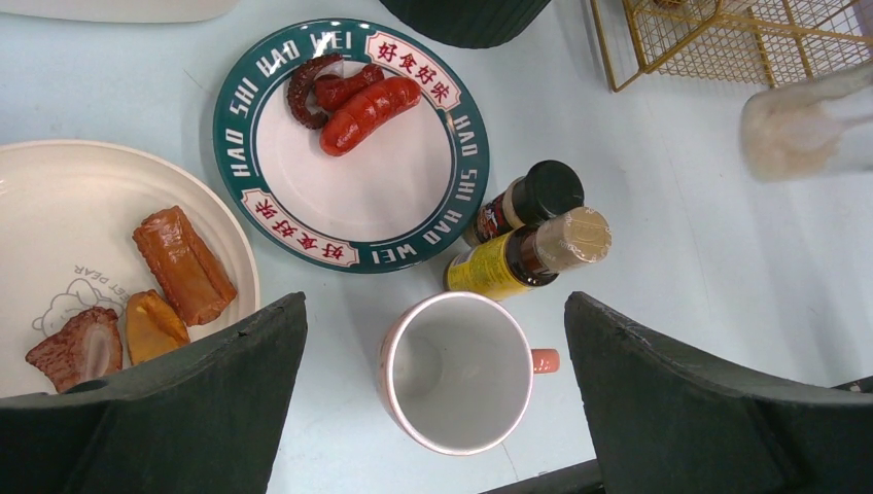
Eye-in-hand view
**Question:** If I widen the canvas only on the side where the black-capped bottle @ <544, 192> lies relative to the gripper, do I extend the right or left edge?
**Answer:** right

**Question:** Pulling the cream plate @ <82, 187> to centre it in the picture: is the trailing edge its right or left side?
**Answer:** left

